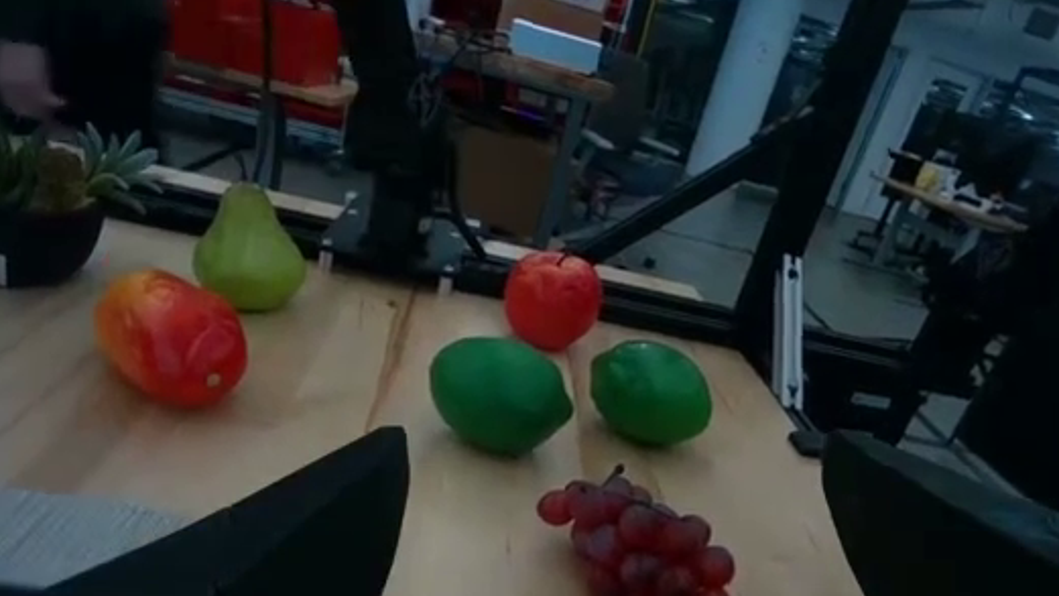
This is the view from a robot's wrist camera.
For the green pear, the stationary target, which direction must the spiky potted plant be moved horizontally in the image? right
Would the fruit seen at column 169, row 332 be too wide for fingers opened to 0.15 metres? no
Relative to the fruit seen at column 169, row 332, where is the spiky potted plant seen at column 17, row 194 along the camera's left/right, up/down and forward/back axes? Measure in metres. 0.123 left, then 0.085 up, then 0.048 forward
